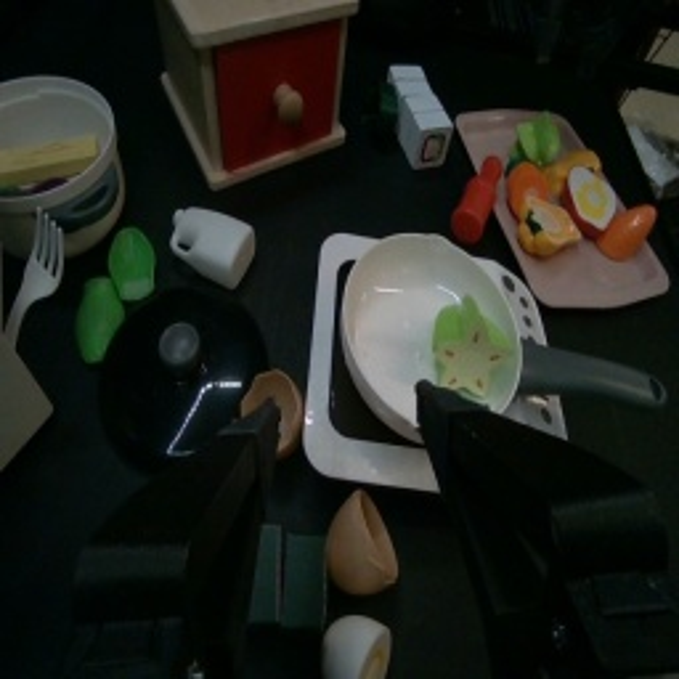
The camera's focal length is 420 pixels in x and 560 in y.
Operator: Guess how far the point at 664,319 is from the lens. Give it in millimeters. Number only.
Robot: 410
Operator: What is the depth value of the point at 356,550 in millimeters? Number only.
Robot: 238
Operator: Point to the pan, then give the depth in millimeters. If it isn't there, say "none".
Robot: 396,308, 323 mm
